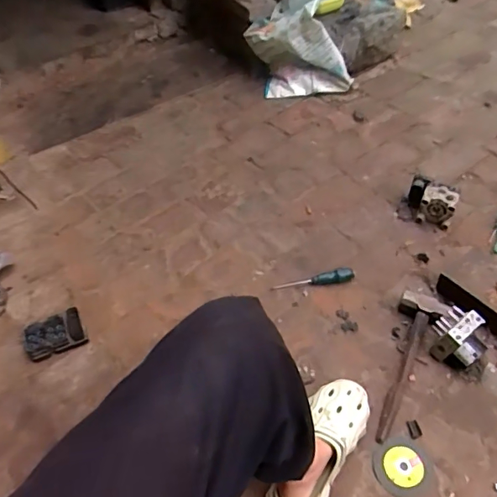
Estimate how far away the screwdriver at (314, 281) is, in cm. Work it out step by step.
Opposite edges: (271, 290), (353, 269)
Actual size parallel to the image plane ≈ 19.4 cm
Size in pixels = sqrt((353 - 271)^2 + (290 - 269)^2) = 85 px
Focal length ≈ 480 px
Distance = focal length * actual size / size in pixels = 480 * 19.4 / 85 = 109.6 cm
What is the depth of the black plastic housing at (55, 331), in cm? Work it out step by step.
Opposite edges: (23, 347), (82, 325)
Actual size parallel to the image plane ≈ 13.8 cm
Size in pixels = sqrt((82 - 23)^2 + (347 - 325)^2) = 63 px
Distance = focal length * actual size / size in pixels = 480 * 13.8 / 63 = 105.1 cm
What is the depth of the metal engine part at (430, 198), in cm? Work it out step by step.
Opposite edges: (407, 194), (455, 212)
Actual size parallel to the image plane ≈ 12.6 cm
Size in pixels = sqrt((455 - 407)^2 + (212 - 194)^2) = 51 px
Distance = focal length * actual size / size in pixels = 480 * 12.6 / 51 = 118.6 cm
